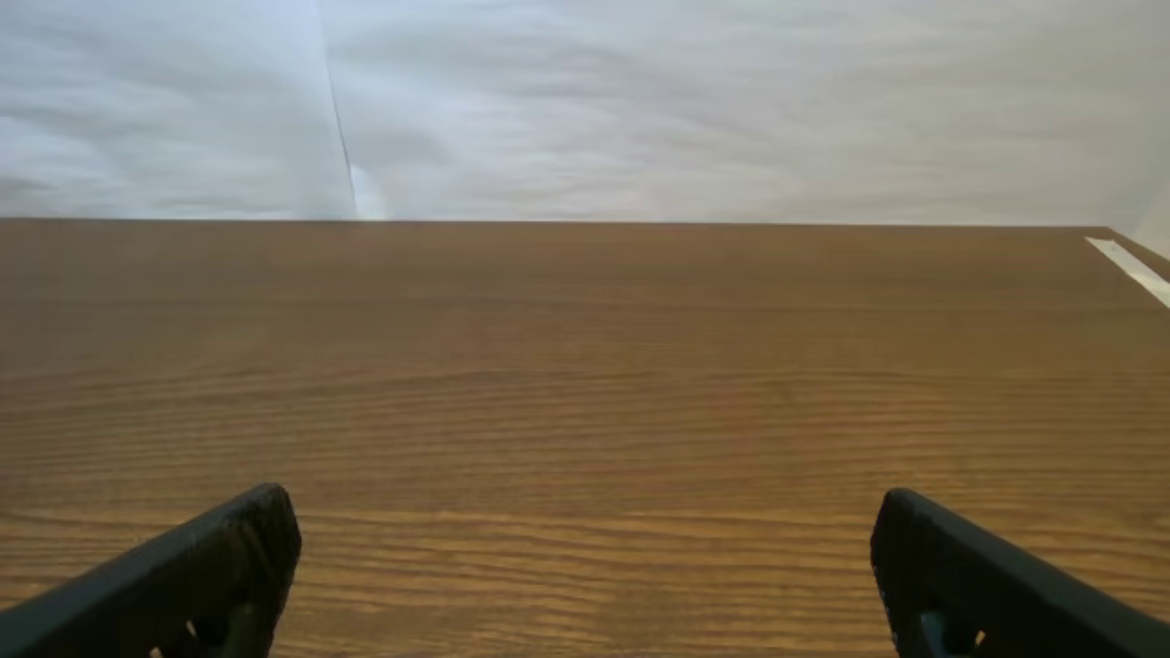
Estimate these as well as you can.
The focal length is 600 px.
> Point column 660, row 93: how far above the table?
Around 12.9 cm.
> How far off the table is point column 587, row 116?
Around 10.8 cm.
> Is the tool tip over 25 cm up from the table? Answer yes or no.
No.
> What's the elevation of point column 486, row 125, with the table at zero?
Around 9.9 cm.
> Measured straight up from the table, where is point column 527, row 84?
Around 13.7 cm.
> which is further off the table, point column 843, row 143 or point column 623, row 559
Point column 843, row 143.
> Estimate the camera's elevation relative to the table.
Around 24.9 cm.
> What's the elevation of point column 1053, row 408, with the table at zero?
Around 0.0 cm.
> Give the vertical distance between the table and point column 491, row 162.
Around 6.3 cm.
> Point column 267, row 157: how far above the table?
Around 6.6 cm.
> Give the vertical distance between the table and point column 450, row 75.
Around 14.4 cm.
